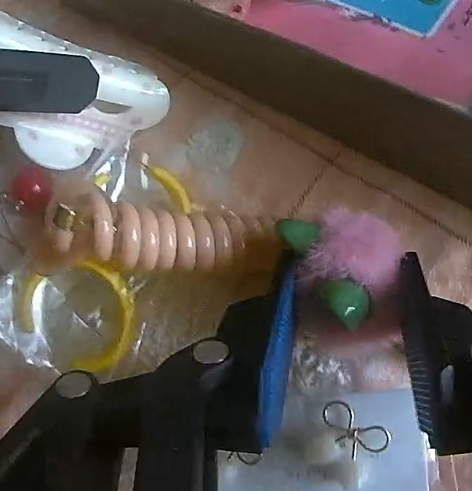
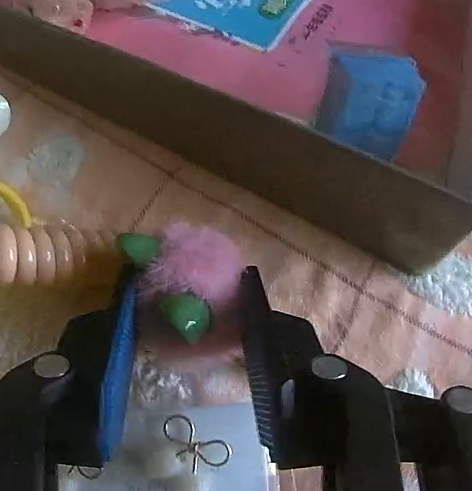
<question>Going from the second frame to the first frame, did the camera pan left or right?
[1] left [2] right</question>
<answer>1</answer>
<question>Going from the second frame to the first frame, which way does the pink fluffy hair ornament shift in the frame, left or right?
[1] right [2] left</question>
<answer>1</answer>
